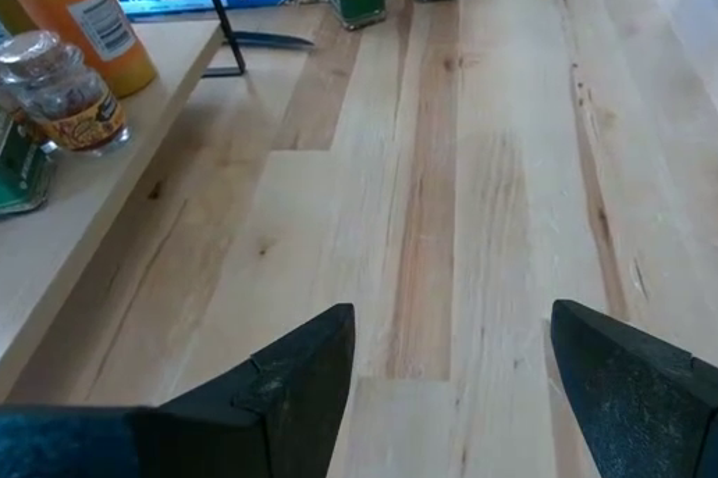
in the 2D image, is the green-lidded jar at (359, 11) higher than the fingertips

Yes

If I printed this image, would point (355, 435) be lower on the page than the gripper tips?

Yes

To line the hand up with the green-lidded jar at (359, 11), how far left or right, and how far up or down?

Left 5.5 cm, then up 11.5 cm

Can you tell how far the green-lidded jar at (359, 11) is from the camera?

About 40.5 cm

